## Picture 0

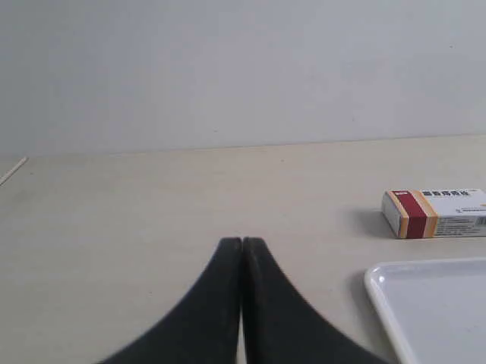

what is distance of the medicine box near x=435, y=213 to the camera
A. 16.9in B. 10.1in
A.
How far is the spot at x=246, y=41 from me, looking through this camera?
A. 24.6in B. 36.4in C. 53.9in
A.
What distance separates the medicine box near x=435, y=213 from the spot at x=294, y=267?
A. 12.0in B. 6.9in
B.
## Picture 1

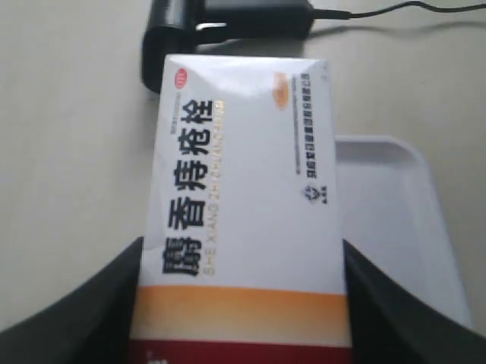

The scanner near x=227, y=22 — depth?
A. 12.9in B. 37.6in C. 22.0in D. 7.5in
A.
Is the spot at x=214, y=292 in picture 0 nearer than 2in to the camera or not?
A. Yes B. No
B.
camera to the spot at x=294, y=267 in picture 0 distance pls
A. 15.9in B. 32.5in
A.
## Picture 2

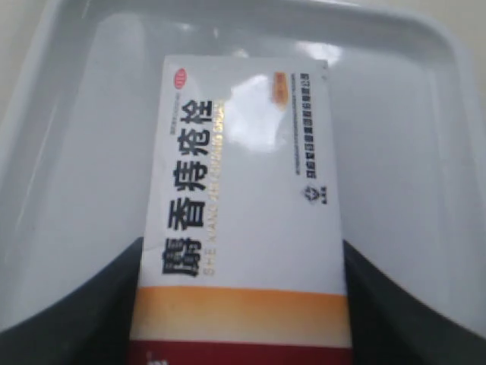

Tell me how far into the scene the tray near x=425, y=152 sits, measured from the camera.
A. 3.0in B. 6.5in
B.
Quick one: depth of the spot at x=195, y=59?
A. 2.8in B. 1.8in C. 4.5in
C.
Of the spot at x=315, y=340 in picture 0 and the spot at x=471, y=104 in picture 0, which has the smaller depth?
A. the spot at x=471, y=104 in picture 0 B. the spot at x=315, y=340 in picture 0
B.
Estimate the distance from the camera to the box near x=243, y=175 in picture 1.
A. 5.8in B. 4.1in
B.
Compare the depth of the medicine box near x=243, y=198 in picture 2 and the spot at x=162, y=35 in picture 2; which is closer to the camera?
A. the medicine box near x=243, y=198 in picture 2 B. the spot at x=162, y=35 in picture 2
A.
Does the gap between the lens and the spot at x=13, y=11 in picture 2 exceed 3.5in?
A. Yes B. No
A.
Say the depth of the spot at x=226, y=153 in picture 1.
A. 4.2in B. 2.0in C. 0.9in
A.
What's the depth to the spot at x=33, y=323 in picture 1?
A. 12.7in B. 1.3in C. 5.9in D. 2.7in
D.
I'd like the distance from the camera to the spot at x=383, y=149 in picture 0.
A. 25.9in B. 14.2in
A.
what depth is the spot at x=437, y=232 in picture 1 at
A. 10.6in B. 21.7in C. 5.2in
A.
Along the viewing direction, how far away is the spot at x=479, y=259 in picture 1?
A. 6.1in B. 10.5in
B.
